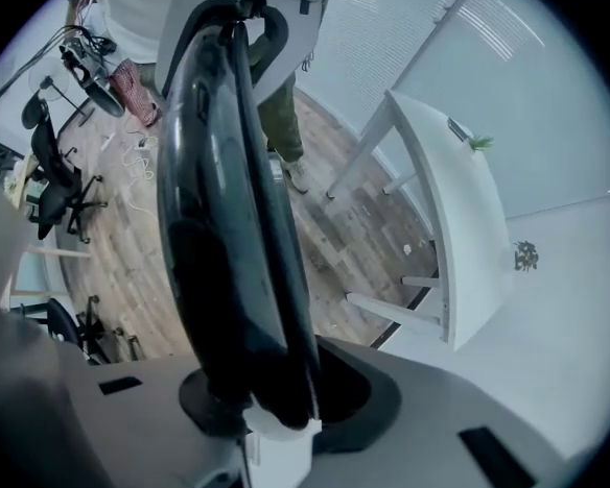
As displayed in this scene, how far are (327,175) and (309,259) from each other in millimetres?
646

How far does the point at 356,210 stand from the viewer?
114.5cm

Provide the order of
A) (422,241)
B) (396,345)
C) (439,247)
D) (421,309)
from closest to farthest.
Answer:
(439,247)
(396,345)
(421,309)
(422,241)

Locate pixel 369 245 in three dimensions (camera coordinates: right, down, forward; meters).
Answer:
(0.474, 0.007, 1.121)

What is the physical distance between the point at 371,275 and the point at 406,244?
43.9cm

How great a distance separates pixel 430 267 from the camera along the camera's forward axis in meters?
1.21

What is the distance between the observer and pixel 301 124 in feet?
3.92

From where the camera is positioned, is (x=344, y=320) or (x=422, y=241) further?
(x=422, y=241)

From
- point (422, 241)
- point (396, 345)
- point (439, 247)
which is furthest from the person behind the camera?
point (422, 241)

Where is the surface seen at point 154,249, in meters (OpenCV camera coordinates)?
(-1.081, 0.016, 0.850)

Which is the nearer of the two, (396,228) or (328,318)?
(328,318)

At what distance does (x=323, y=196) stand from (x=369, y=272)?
25.24 inches

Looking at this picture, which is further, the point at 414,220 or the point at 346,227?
the point at 414,220

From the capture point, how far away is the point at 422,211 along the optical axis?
122.4 centimetres

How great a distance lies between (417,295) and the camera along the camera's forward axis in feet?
3.73

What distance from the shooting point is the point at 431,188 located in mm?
349

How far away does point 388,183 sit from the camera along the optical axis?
4.084 feet

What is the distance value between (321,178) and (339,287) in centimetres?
79.6

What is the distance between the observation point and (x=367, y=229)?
113.6 cm

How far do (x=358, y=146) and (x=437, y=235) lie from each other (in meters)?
0.54

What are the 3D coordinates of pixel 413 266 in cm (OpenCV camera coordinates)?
(90.7, 17.1, 117.2)

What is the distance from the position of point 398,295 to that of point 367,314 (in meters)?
0.32

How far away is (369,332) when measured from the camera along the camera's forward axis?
1.02 metres
